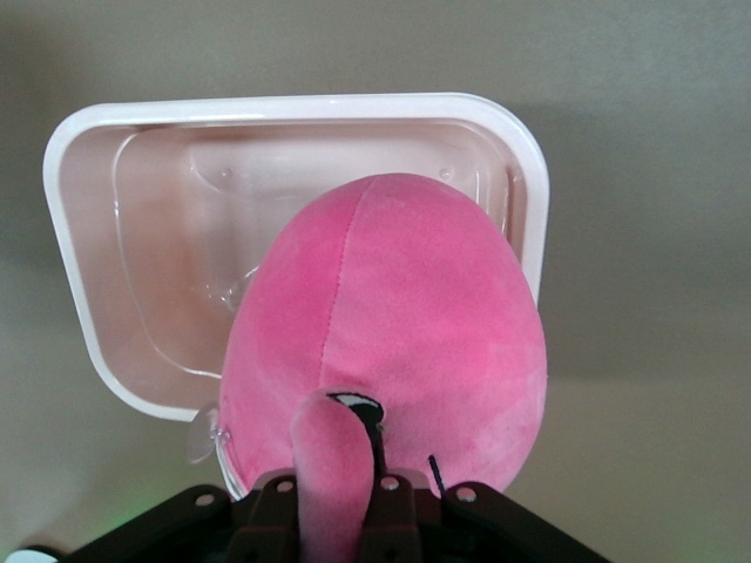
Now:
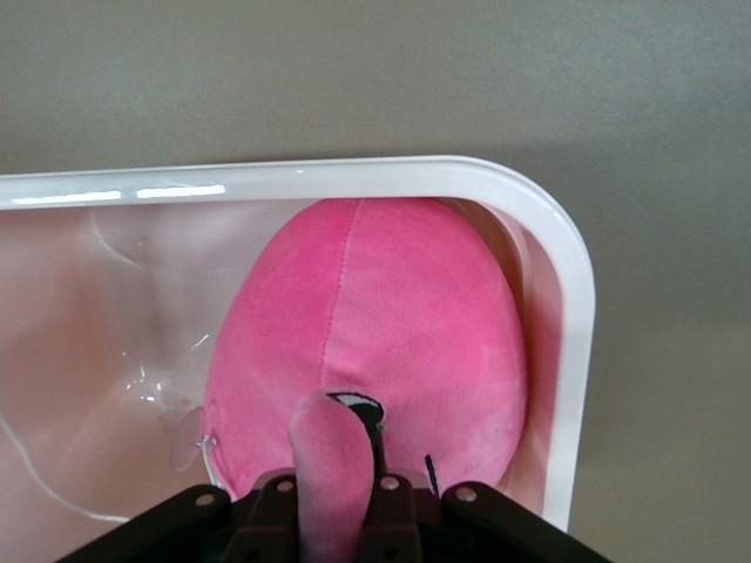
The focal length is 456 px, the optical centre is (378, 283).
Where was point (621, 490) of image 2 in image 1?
[595, 395]
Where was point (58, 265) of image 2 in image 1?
[165, 186]
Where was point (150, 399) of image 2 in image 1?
[223, 300]
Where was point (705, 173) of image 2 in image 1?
[668, 128]
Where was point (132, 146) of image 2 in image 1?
[224, 96]
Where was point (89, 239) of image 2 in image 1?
[186, 170]
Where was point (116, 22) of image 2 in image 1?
[220, 2]
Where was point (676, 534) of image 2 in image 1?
[640, 435]
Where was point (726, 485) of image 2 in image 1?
[682, 393]
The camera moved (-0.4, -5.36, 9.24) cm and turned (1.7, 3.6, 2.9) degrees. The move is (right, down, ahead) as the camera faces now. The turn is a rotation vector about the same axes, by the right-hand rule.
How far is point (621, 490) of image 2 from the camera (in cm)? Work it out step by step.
Same point in image 1: (595, 395)
Lens distortion: small
Corrected for the turn = (595, 395) rotated by (-1.7, -3.6, -2.9) degrees = (568, 396)
Shift in y = 396 - 490 = -94 px
Pixels from centre = 396 - 283 = 113 px
Depth = (focal length * move down - pixels from centre * move ahead) / shift = (456 * (-5.36) - 113 * 9.24) / (-94) = (-2444.16 - 1044.12) / (-94) = -3488.28 / (-94) = 37.1 cm
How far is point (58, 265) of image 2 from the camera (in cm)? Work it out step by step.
Same point in image 1: (165, 186)
Lens distortion: small
Corrected for the turn = (165, 186) rotated by (-1.7, -3.6, -2.9) degrees = (126, 209)
Shift in x = 126 - 58 = 68 px
Pixels from centre = 126 - 378 = -252 px
Depth = (focal length * move right - pixels from centre * move ahead) / shift = (456 * (-0.4) - (-252) * 9.24) / 68 = (-182.4 - (-2328.48)) / 68 = 2146.08 / 68 = 31.6 cm
